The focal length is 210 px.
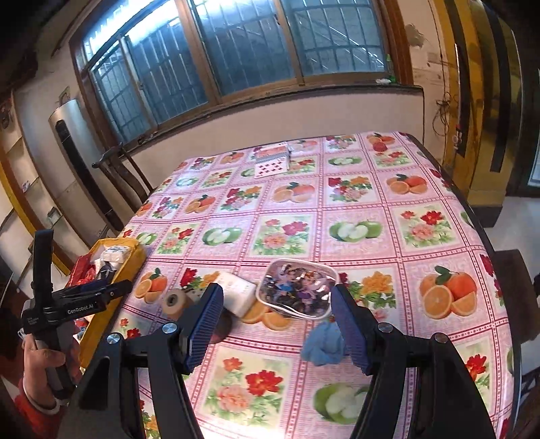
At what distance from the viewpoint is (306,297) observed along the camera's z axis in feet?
0.759

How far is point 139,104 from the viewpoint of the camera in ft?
4.061

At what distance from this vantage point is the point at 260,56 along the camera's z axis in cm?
106.7

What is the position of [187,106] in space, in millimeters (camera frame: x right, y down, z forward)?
(-742, -1061, 1402)

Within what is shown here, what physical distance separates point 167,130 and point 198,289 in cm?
156.2

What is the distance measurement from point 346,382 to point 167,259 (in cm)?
37.9

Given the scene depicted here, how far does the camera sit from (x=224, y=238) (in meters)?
0.381

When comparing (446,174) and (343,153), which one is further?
(343,153)

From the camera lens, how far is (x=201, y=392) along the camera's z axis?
7.36 inches

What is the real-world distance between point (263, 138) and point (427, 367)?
4.676ft

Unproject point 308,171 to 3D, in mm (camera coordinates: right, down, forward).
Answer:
(80, -149, 486)

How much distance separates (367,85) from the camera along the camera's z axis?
0.914 metres

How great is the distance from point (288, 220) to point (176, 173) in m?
0.538

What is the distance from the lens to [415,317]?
0.187 metres

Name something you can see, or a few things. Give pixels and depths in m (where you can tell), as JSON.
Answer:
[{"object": "table", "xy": [438, 236], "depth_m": 0.246}, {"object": "white tissue pack", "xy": [238, 292], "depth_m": 0.266}, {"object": "tape dispenser", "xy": [176, 302], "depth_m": 0.190}, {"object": "crumpled blue cloth", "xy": [323, 346], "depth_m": 0.173}, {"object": "clear cartoon-printed pouch", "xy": [297, 290]}]

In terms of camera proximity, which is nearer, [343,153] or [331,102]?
[343,153]

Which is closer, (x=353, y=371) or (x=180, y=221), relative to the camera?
(x=353, y=371)

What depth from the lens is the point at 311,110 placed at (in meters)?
1.108
